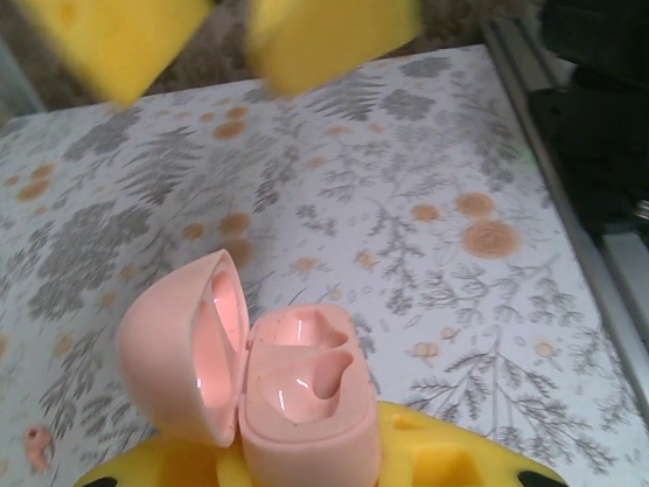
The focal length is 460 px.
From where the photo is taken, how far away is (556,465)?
221 millimetres

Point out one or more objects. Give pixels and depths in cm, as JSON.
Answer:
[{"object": "tiny pink bud", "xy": [39, 446], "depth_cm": 26.4}]

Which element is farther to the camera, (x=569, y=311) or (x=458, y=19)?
(x=458, y=19)

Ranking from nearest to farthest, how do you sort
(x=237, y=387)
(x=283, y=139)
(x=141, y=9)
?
(x=237, y=387) → (x=141, y=9) → (x=283, y=139)

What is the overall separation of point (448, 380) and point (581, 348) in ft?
0.257

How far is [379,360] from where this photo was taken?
0.916ft

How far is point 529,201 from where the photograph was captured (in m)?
0.359

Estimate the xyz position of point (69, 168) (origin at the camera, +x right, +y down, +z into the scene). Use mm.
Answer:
(-309, -90, 539)

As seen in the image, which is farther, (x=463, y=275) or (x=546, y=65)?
(x=546, y=65)

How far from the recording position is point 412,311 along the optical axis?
0.302 metres

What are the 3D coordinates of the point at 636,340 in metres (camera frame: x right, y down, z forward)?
(0.178, 0.055, 0.262)

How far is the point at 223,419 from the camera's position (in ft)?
0.202

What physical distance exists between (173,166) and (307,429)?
482 mm

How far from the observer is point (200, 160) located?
49.6 cm

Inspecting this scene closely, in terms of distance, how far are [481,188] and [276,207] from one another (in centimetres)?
17.6

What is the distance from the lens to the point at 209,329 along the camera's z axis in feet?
0.232

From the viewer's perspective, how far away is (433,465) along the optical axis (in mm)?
69

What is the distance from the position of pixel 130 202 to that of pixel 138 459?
437 millimetres
